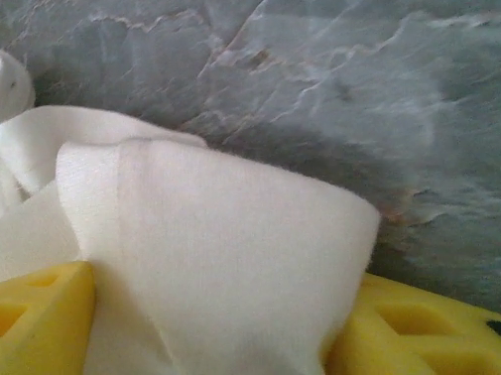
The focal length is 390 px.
Prompt: In this image, is the shirt located at (214, 216) less than 1 centimeter from the tips of the fingers?
Response: No

